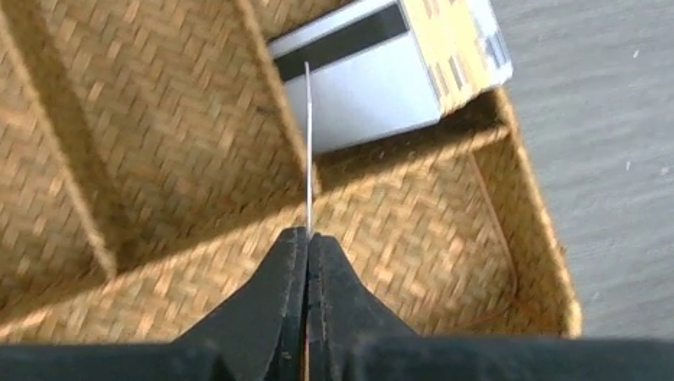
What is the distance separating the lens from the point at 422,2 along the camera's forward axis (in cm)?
23.3

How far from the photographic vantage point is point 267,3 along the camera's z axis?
287 millimetres

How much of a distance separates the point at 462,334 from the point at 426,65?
5.98 inches

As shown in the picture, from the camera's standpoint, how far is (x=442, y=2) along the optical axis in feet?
0.766

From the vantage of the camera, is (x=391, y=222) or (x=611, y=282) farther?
(x=611, y=282)

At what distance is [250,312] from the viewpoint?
0.095m

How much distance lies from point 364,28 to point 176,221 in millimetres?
127

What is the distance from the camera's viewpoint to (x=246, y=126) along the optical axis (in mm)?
292

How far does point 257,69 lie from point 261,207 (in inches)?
2.56

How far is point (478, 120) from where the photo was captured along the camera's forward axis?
26.1cm

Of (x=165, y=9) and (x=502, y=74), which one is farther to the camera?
(x=165, y=9)

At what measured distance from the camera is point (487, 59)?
23.9 cm

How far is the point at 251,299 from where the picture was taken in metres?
0.101

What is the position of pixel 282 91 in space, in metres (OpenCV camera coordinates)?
(-0.023, -0.042, 0.260)

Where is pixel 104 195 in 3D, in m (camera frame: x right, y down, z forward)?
(-0.102, 0.002, 0.270)

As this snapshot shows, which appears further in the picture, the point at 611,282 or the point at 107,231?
the point at 611,282

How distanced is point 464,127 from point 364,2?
6.6 cm

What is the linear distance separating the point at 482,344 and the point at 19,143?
28.5 cm

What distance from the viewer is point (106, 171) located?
0.282 metres

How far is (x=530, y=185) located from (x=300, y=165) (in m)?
0.099

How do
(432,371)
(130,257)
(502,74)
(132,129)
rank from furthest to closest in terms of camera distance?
1. (132,129)
2. (130,257)
3. (502,74)
4. (432,371)

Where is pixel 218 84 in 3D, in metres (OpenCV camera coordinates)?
(-0.055, -0.049, 0.287)

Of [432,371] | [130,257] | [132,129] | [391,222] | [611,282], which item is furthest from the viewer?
[611,282]
